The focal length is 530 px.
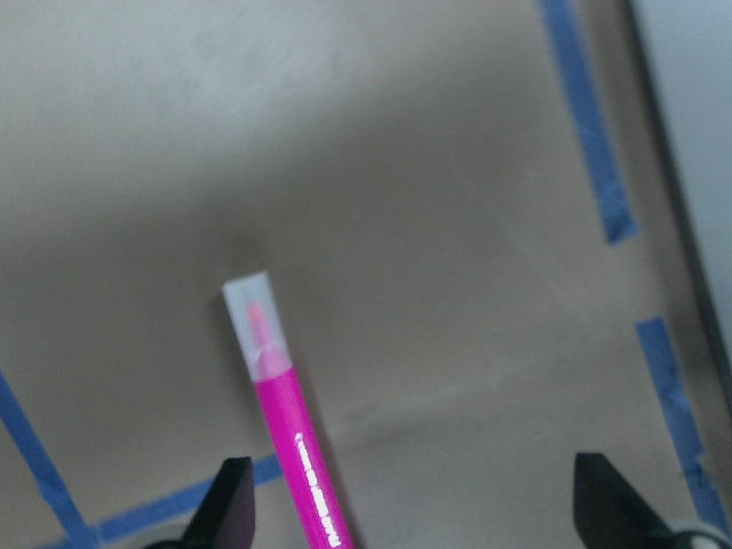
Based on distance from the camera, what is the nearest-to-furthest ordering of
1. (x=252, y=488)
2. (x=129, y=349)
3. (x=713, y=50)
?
1. (x=252, y=488)
2. (x=713, y=50)
3. (x=129, y=349)

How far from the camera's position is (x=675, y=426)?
0.20m

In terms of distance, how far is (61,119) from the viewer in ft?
0.62

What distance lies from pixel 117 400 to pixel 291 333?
2.95 inches

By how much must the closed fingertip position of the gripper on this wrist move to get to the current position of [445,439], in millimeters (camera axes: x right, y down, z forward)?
(17, 6, 46)

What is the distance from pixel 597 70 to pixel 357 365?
0.13 meters

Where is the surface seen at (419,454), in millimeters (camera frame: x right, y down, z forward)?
(20, 70, 208)

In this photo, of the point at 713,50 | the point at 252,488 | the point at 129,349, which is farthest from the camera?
the point at 129,349

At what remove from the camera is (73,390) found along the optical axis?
20.8 centimetres

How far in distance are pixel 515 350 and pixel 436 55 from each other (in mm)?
109

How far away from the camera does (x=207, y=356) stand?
0.667 feet

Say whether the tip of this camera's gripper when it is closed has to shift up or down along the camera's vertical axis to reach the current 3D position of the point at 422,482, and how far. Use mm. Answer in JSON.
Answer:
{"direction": "down", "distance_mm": 24}

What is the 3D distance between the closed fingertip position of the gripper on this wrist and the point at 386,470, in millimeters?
54

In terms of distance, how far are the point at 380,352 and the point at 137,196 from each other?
106mm

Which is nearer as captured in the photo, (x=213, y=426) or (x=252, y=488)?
(x=252, y=488)

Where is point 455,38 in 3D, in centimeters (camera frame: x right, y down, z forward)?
(2.9, -8.0, 17.8)

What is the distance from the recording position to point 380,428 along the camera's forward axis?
0.677ft

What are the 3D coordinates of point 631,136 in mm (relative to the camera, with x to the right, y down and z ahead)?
(90, -48, 182)

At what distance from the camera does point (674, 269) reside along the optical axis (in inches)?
7.48

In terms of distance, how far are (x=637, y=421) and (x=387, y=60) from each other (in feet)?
0.53

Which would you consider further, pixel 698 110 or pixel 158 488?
pixel 158 488

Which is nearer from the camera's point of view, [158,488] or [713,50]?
[713,50]

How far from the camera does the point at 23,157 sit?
191 millimetres

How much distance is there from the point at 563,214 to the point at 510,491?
0.360 feet

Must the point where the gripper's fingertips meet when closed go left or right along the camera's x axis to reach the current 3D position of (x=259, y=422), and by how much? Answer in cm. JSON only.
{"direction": "left", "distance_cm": 5.5}

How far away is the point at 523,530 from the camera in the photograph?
21.3cm

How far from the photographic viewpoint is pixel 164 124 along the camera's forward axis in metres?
0.19
